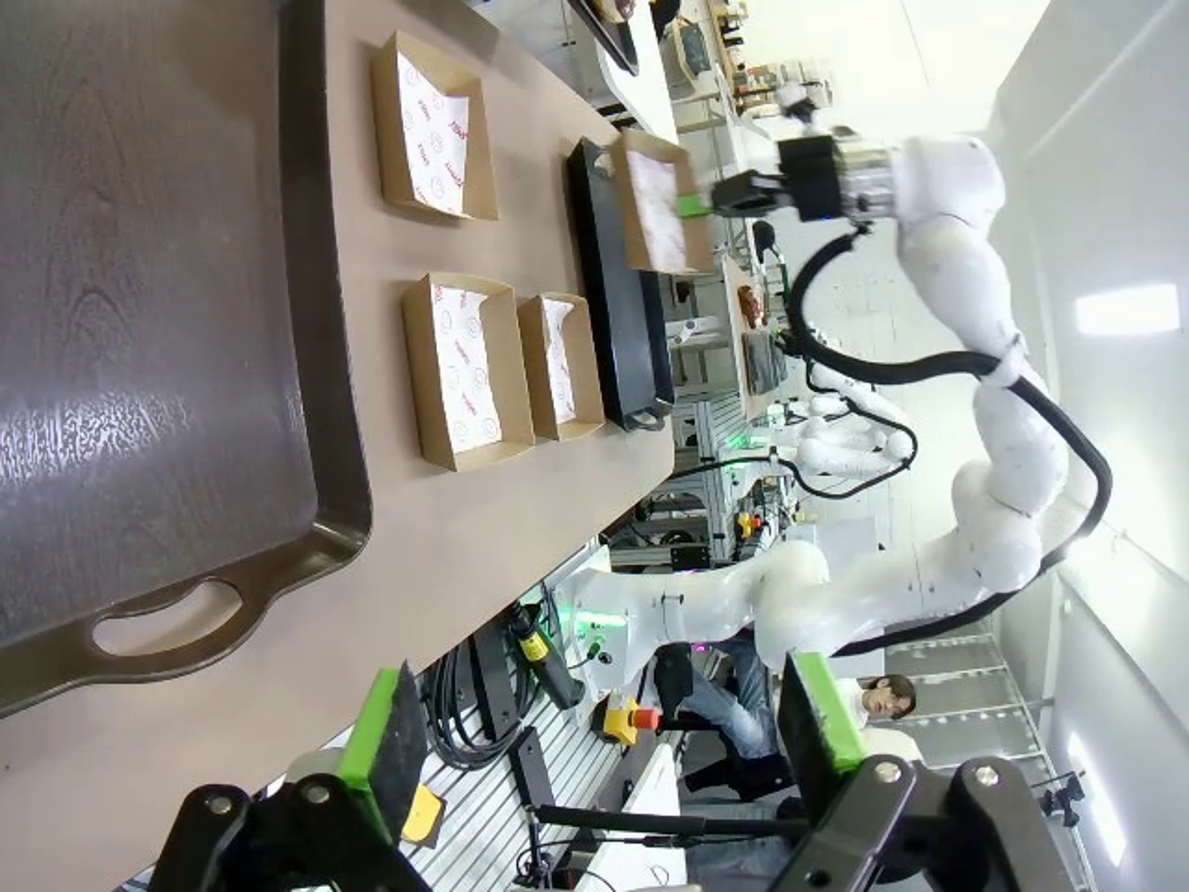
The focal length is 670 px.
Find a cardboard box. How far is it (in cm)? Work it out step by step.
Position in the image: (576, 333)
Endpoints: (550, 292), (571, 437)
Size in pixels = √((571 - 550)² + (437 - 292)²) = 147 px
Actual size ≈ 15.5 cm
Distance from the camera = focal length × actual size / size in pixels = 670 × 15.5 / 147 = 70.6 cm
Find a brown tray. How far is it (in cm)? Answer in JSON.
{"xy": [179, 432], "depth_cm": 28.0}
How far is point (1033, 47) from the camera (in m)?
2.451
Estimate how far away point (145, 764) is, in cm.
23.6
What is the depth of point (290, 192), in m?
0.350
